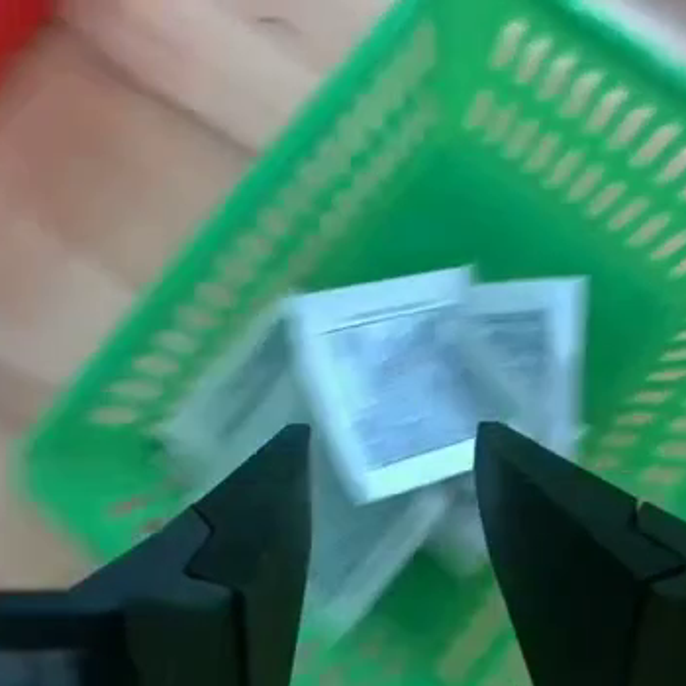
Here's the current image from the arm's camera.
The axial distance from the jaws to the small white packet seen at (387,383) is 44 mm.
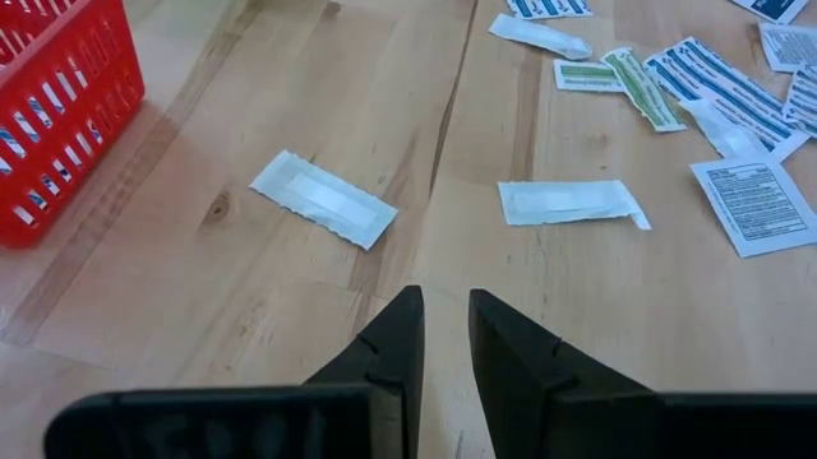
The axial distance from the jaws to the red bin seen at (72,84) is 59 mm.
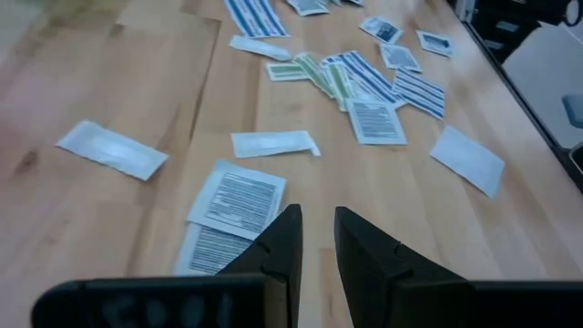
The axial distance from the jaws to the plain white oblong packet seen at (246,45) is 212 mm.
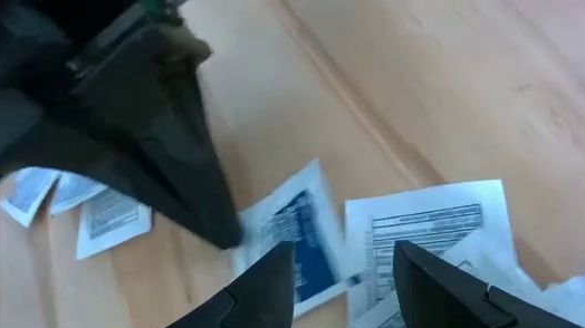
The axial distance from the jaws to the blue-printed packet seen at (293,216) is 32 mm.
